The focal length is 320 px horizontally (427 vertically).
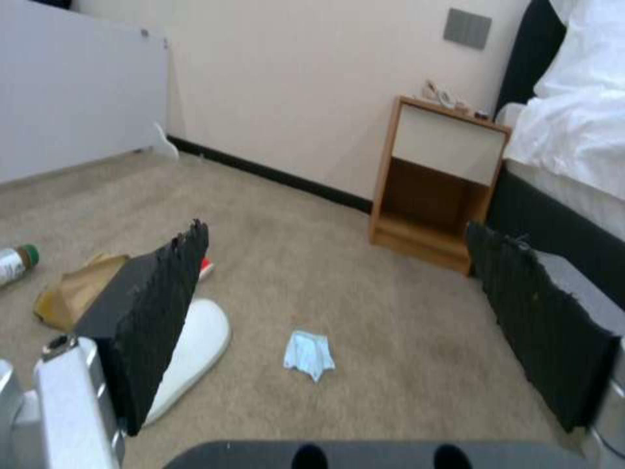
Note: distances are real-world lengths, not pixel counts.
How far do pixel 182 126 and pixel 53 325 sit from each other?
1190mm

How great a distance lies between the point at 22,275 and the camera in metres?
0.691

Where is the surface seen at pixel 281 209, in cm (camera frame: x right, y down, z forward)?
(-13.8, -7.8, 135.2)

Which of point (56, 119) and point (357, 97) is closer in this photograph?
point (56, 119)

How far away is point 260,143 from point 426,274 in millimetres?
924

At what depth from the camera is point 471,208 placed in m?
1.273

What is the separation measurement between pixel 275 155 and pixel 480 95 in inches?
37.55

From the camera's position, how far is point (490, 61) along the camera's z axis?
1.337 metres

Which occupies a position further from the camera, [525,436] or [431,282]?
[431,282]

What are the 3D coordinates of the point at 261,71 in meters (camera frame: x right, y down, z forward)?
(-0.251, -0.582, 1.507)

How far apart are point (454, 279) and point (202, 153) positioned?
1283 millimetres

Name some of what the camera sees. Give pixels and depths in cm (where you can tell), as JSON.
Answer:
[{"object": "floor slipper", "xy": [192, 354], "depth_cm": 59.7}, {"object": "small clear bottle", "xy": [14, 260]}, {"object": "paper bag", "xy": [75, 294], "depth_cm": 61.1}, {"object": "mask", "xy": [308, 352], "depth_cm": 70.5}]

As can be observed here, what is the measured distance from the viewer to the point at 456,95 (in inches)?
54.70

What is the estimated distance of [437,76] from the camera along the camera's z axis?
1385mm

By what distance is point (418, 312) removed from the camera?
3.113 ft

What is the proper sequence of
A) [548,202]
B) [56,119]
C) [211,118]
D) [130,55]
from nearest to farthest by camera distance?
1. [548,202]
2. [56,119]
3. [130,55]
4. [211,118]

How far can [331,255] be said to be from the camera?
112.1 centimetres

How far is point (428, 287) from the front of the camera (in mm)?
1087
